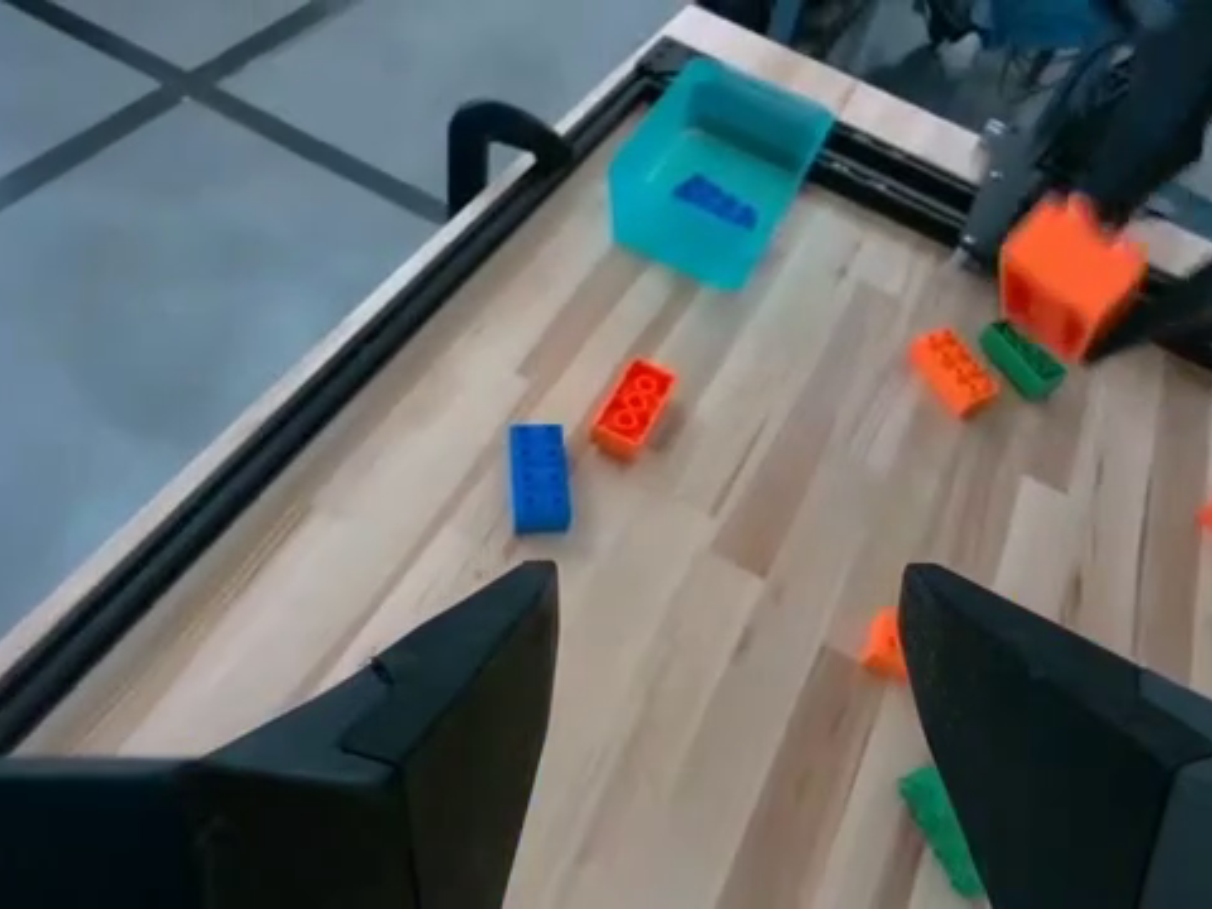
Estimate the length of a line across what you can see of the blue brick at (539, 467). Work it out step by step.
Real span ≈ 6.4 cm
Opposite edges: (536, 426), (544, 532)
Span in the image = √((544 - 536)² + (532 - 426)²) = 106 px
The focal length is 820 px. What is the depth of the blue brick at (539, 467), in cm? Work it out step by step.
Distance from the camera = focal length · real span / span in the image = 820 · 6.4 / 106 = 49.5 cm
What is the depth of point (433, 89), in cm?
206.2
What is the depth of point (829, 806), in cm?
41.8
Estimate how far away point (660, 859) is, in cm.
38.9
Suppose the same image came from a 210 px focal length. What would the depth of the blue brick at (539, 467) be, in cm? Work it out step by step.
Distance from the camera = focal length · real span / span in the image = 210 · 6.4 / 106 = 12.7 cm
